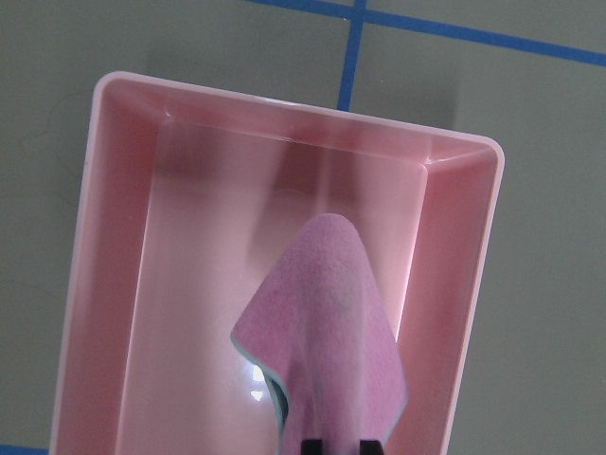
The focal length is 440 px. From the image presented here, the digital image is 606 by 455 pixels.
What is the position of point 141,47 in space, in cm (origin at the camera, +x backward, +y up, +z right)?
(-34.7, 14.1, -12.9)

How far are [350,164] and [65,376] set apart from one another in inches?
9.86

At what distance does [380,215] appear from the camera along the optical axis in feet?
1.205

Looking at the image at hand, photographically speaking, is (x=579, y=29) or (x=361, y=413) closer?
(x=361, y=413)

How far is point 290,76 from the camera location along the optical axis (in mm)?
355

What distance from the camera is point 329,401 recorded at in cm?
16.6

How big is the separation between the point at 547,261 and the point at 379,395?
0.274 meters

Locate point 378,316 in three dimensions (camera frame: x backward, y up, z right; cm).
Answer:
(-19.8, -4.1, 3.4)

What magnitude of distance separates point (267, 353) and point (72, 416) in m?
0.168

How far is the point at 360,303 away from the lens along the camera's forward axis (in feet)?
0.601

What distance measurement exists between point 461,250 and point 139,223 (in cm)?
24.0

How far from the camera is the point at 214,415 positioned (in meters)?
0.375

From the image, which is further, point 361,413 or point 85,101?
point 85,101

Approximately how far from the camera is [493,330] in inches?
15.19

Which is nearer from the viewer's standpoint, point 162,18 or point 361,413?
point 361,413

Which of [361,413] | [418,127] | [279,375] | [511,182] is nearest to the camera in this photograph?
[361,413]

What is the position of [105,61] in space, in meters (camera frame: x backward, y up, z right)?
(-0.346, 0.131, -0.157)

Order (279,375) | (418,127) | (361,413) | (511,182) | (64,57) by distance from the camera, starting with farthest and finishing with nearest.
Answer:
(511,182) > (64,57) > (418,127) > (279,375) > (361,413)

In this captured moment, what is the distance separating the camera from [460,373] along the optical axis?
284 millimetres

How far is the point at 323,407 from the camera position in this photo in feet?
0.548

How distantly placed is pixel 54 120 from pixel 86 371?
197 mm

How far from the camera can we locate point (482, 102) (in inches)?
14.43

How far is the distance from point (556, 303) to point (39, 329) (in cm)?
44.4
